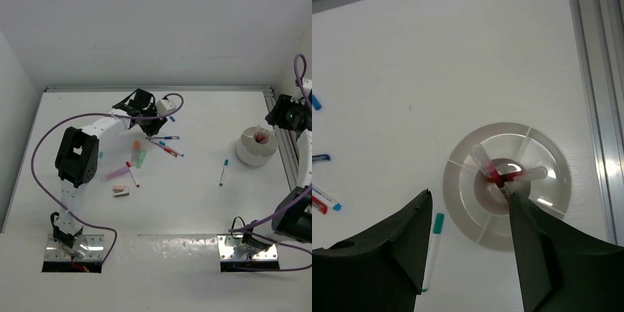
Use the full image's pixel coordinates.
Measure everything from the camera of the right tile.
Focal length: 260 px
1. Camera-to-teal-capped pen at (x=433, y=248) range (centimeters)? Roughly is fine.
About 40 cm from the camera.
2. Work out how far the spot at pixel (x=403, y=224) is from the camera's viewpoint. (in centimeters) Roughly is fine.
Maybe 9 cm.
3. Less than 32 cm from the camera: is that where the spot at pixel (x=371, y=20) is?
nope
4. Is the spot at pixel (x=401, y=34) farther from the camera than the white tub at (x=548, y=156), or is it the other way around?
The spot at pixel (x=401, y=34) is farther.
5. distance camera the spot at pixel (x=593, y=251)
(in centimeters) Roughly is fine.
6 cm.
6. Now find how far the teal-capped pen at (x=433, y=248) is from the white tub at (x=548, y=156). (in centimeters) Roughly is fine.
Just about 23 cm.
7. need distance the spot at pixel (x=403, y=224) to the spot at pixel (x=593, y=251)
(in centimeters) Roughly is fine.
6 cm or so.
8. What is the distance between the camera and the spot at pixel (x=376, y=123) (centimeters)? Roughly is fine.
Close to 44 cm.
